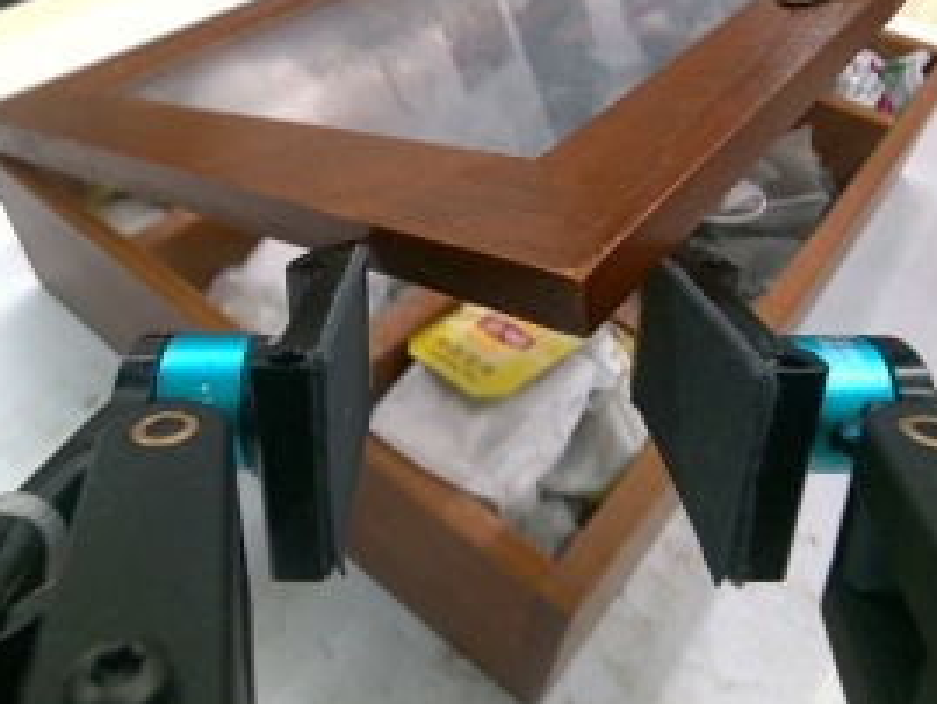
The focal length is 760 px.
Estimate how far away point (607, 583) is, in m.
0.137
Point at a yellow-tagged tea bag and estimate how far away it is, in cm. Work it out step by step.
Pixel: (492, 353)
Edge pixels: (411, 334), (545, 373)
Size in the image = √((545 − 411)² + (373 − 334)²) = 140 px
True size ≈ 2.9 cm
Depth = focal length × true size / size in the image = 760 × 2.9 / 140 = 15.7 cm
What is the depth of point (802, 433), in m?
0.075
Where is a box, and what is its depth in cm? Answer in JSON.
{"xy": [468, 573], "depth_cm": 13.6}
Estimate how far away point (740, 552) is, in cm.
8.0
